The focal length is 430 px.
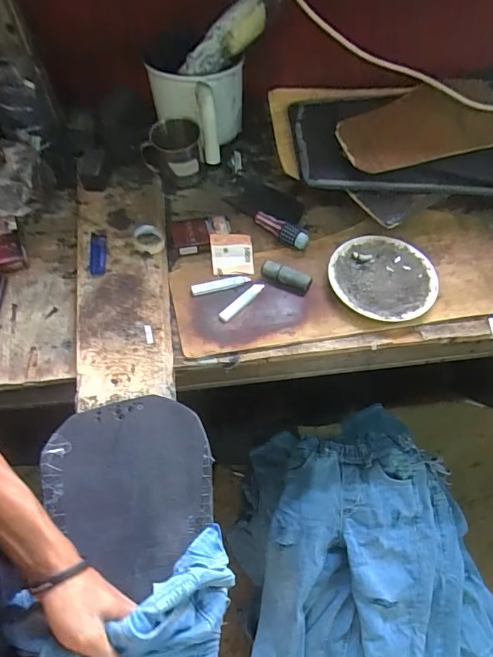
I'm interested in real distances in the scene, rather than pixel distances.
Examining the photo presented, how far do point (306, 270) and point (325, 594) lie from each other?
1.901ft

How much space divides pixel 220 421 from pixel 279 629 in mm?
700

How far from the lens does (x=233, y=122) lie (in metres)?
0.880

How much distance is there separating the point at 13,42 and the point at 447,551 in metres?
1.100

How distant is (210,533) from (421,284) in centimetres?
50.5

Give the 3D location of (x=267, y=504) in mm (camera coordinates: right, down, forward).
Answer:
(49, 394, 898)

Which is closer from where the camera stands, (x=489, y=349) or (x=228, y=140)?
(x=489, y=349)

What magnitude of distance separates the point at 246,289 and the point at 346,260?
0.169 meters

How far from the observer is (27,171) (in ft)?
2.442

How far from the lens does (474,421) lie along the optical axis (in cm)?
136.0

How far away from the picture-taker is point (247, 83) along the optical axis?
3.243 ft

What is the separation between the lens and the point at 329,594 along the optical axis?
27.97 inches

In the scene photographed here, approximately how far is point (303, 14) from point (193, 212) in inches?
12.71

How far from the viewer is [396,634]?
67.6cm

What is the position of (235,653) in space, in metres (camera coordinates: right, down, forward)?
(-0.030, 0.881, 1.009)

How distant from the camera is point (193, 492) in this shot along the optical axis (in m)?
0.490

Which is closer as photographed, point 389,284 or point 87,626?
point 87,626

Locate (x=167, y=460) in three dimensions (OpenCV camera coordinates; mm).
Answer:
(-96, 166, 513)

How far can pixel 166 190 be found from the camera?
0.832 meters

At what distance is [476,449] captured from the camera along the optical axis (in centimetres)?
131.8

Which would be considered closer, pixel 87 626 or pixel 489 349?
pixel 87 626

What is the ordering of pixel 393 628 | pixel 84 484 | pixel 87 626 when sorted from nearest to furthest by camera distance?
1. pixel 87 626
2. pixel 84 484
3. pixel 393 628

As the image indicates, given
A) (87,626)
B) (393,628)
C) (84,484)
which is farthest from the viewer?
(393,628)
